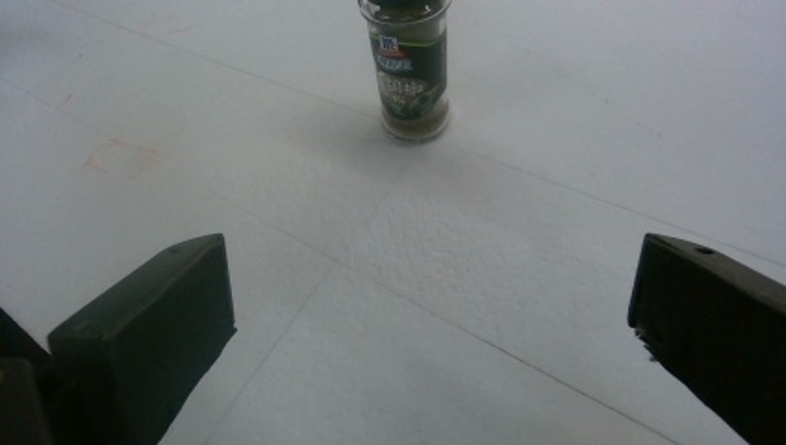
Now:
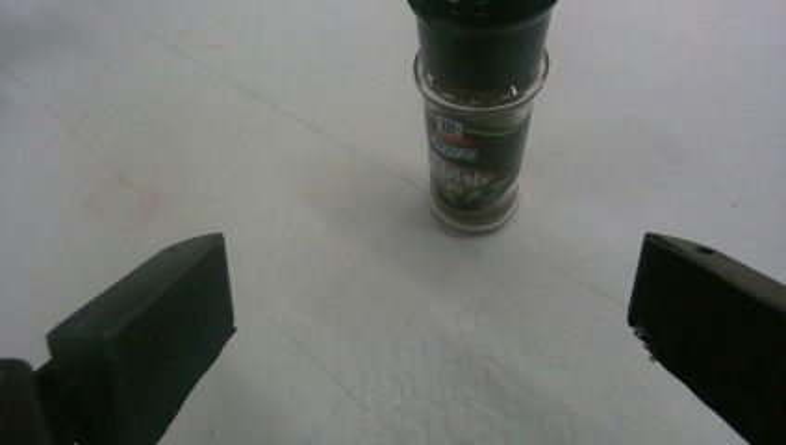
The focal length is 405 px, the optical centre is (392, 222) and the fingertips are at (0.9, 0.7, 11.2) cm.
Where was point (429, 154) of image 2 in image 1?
[377, 78]
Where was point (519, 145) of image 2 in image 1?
[442, 57]
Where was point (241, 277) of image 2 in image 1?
[236, 196]
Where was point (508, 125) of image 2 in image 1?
[431, 36]
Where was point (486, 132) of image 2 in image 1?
[416, 43]
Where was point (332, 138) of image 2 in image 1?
[297, 89]
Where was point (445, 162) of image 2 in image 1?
[389, 76]
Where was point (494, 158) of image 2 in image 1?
[424, 67]
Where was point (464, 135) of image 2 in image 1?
[399, 48]
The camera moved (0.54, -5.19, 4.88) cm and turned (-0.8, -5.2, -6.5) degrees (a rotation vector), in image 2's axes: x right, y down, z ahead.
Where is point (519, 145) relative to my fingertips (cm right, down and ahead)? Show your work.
In image 1: (442, 57)
Lens distortion: small
Without the rotation = (442, 57) rotated by (0.8, 5.2, 6.5) degrees = (499, 56)
Shift in y = 56 - 145 = -89 px
Pixels from centre = 56 - 222 = -166 px
Depth = (focal length × move down - pixels from centre × move ahead) / shift = (405 × (-5.19) - (-166) × 4.88) / (-89) = (-2101.95 - (-810.08)) / (-89) = -1291.87 / (-89) = 14.5 cm
Right of the camera = (x - centre x) × depth / focal length = (519 - 392) × 14.5 / 405 = 4.5 cm
Down from the camera = (y - centre y) × depth / focal length = (145 - 222) × 14.5 / 405 = -2.8 cm
From the fingertips = (right, down, depth) - fingertips = (4.5, -2.8, 14.5) - (0.9, 0.7, 11.2) = (3.6, -3.5, 3.3) cm
Would closing now pinch that exact spot? no
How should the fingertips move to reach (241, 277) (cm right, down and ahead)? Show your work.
In image 1: (236, 196)
Lens distortion: small
Without the rotation = (236, 196) rotated by (0.8, 5.2, 6.5) degrees = (281, 176)
Shift in y = 176 - 277 = -101 px
Pixels from centre = 176 - 222 = -46 px
Depth = (focal length × move down - pixels from centre × move ahead) / shift = (405 × (-5.19) - (-46) × 4.88) / (-101) = (-2101.95 - (-224.48)) / (-101) = -1877.47 / (-101) = 18.6 cm
Right of the camera = (x - centre x) × depth / focal length = (241 - 392) × 18.6 / 405 = -6.9 cm
Down from the camera = (y - centre y) × depth / focal length = (277 - 222) × 18.6 / 405 = 2.5 cm
From the fingertips = (right, down, depth) - fingertips = (-6.9, 2.5, 18.6) - (0.9, 0.7, 11.2) = (-7.8, 1.8, 7.4) cm
Would closing now pinch that exact spot? no
